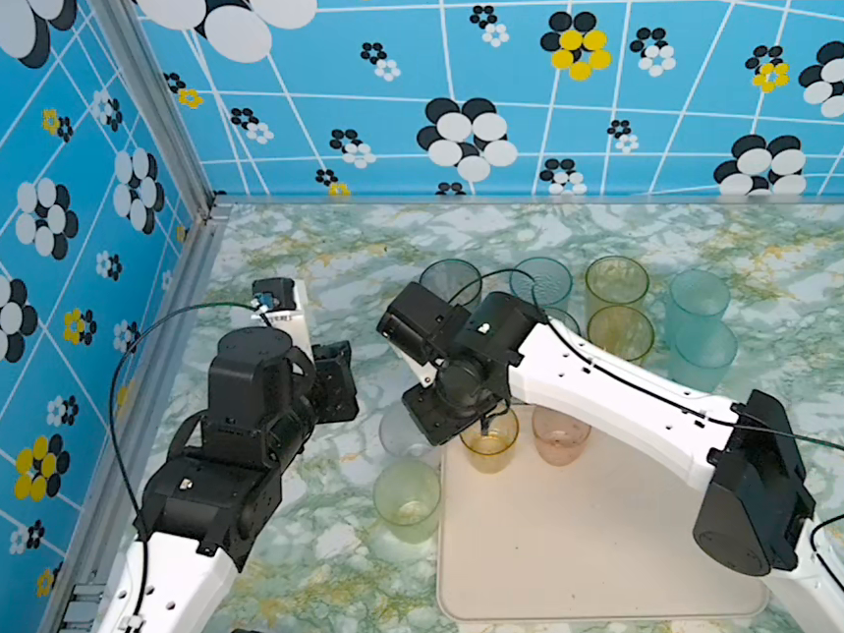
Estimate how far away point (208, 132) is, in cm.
116.1
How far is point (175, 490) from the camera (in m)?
0.52
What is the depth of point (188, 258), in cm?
121.2
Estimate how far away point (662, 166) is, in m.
1.22
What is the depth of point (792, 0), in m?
0.99
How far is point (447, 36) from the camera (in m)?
1.04
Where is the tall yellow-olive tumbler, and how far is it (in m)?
(613, 274), 0.976 m
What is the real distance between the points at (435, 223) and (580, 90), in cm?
31.7
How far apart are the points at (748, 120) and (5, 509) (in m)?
1.11
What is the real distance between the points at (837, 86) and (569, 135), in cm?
41.3
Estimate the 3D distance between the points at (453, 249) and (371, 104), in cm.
25.8
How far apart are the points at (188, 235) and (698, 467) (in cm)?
101.0
